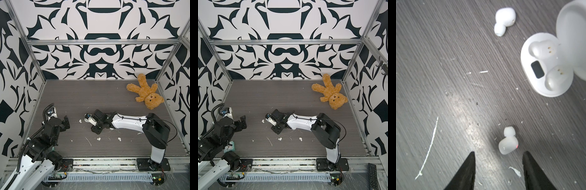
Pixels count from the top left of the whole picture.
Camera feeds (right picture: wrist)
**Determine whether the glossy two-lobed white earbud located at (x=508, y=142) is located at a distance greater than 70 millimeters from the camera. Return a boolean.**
true

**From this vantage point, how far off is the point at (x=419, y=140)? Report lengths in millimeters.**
roughly 140 millimeters

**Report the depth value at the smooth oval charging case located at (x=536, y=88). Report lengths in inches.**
roughly 3.9 inches

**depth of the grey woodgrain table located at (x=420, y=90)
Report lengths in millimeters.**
roughly 139 millimeters

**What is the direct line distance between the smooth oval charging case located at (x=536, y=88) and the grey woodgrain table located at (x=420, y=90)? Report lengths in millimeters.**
roughly 135 millimeters

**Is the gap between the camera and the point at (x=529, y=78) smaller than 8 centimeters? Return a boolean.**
false

